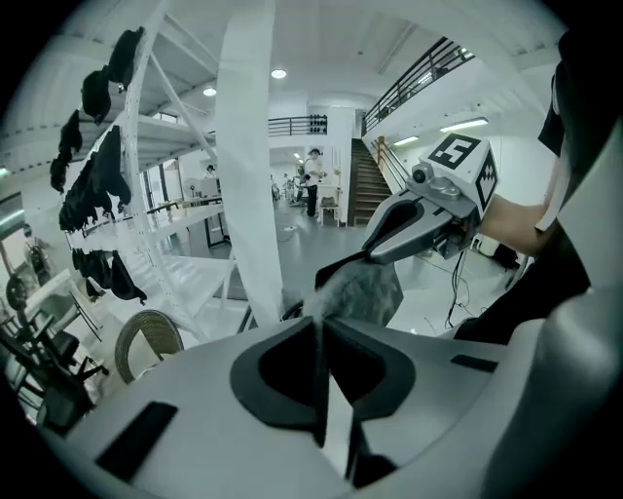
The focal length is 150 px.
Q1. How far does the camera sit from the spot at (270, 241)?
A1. 40.0 inches.

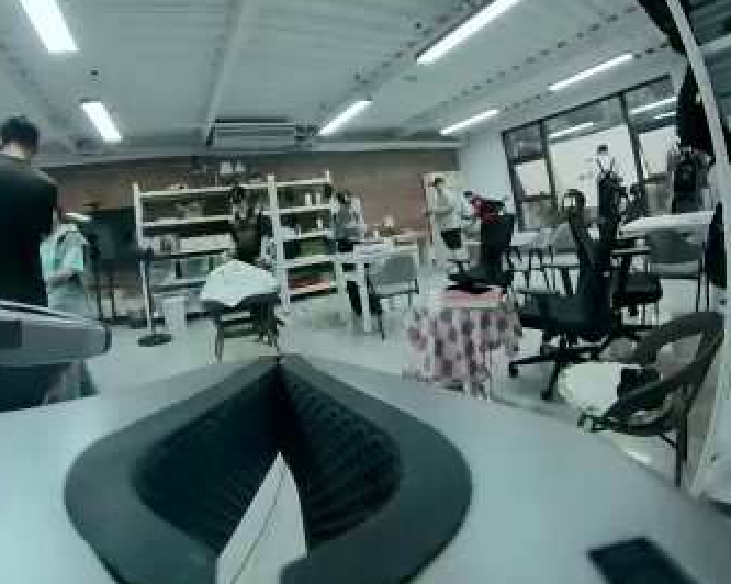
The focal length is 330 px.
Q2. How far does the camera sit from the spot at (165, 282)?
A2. 151.2 inches.

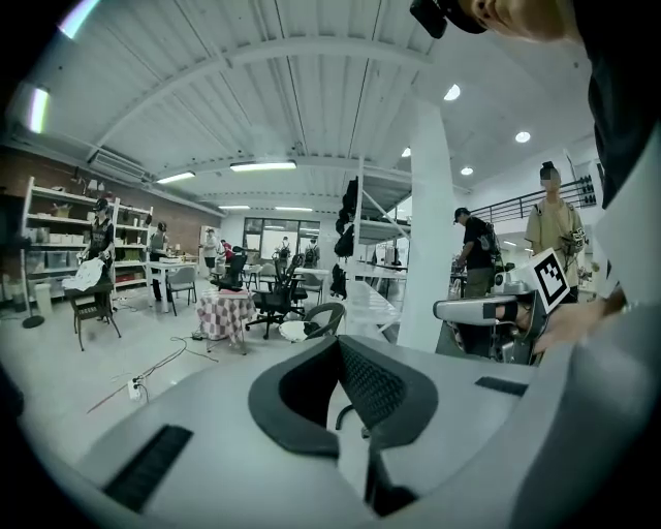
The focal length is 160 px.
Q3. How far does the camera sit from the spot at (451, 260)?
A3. 40.1 inches.

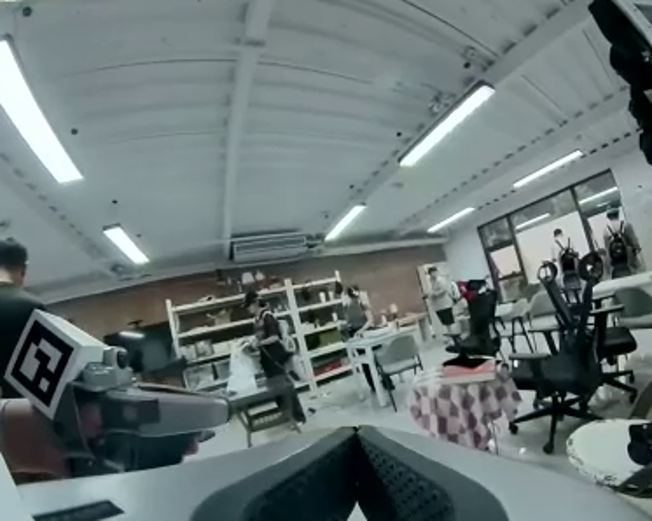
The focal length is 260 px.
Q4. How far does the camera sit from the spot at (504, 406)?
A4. 38.4 inches.

